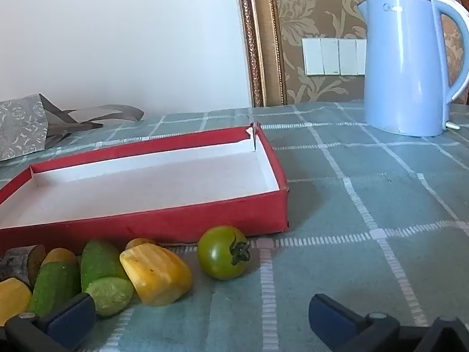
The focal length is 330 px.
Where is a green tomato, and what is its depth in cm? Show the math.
Position in the image: (222, 248)
Endpoints: (223, 226), (223, 279)
Apparent span = 279 − 226 = 53 px
Actual span ≈ 3.4 cm
Depth = focal length × actual span / apparent span = 330 × 3.4 / 53 = 21.2 cm
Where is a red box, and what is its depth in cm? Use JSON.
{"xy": [164, 189], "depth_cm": 34.3}
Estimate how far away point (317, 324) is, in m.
0.12
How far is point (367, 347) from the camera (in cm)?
6.9
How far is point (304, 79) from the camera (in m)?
0.68
